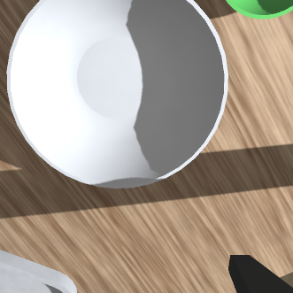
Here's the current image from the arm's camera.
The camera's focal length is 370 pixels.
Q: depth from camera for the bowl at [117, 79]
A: 33.5 centimeters.
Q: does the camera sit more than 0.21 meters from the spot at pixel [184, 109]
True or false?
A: True.
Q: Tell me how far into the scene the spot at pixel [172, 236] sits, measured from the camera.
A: 40.9 centimeters.
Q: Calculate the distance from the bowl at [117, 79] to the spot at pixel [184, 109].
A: 6.7 centimeters.
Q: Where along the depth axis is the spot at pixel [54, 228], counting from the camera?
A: 40.0 centimeters.
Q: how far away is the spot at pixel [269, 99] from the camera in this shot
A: 35.3 centimeters.
